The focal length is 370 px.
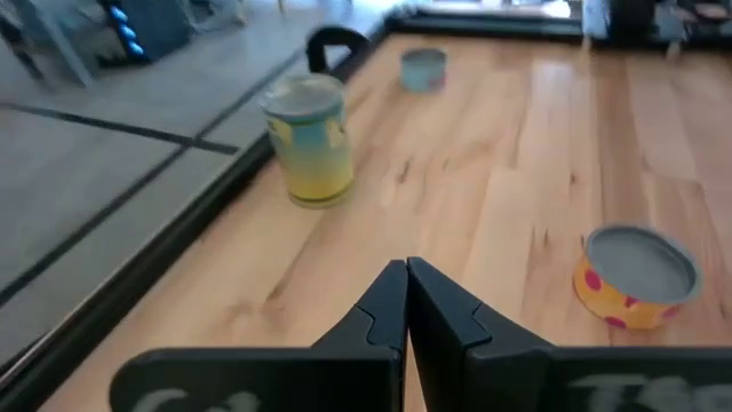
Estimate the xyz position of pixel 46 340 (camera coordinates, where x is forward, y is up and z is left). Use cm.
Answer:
(24.8, -8.8, 21.8)

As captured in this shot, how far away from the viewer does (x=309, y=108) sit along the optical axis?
0.282 meters

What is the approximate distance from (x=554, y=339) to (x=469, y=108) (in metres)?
0.295

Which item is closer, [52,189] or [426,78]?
[426,78]

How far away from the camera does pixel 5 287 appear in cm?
138.2

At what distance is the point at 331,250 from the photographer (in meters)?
0.308

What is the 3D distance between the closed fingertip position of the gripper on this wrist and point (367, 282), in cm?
17.7

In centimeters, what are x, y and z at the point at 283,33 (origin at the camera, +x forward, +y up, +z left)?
(314.3, 150.1, 73.8)

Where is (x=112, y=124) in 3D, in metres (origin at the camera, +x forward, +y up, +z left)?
(2.251, 0.526, 1.576)

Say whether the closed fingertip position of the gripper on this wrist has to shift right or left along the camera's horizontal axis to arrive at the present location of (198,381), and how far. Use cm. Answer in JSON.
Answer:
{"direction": "left", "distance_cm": 2.7}

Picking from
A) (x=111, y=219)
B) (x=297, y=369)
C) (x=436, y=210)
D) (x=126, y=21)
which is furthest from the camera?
(x=126, y=21)

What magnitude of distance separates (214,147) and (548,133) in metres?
1.888

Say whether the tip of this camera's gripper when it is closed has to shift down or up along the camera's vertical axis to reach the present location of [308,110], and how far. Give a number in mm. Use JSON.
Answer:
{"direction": "up", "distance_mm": 94}

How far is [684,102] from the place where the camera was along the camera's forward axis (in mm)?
420

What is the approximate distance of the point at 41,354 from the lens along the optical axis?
243 millimetres

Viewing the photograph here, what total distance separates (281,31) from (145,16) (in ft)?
3.337

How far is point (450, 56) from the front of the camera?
0.559 metres

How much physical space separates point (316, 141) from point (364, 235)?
88 millimetres

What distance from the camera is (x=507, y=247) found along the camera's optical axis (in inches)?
11.60

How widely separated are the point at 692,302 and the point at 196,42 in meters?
3.685

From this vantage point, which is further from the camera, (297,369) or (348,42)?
(348,42)

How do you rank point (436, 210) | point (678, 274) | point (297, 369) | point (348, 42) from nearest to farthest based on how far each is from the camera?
point (297, 369) < point (678, 274) < point (436, 210) < point (348, 42)

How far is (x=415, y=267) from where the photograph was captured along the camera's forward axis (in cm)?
9.9

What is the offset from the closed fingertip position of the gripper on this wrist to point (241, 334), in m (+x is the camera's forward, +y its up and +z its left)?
(0.149, -0.068, 0.100)

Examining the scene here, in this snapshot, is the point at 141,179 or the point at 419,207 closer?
the point at 419,207

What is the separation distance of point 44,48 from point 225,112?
5.512ft

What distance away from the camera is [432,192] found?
347mm
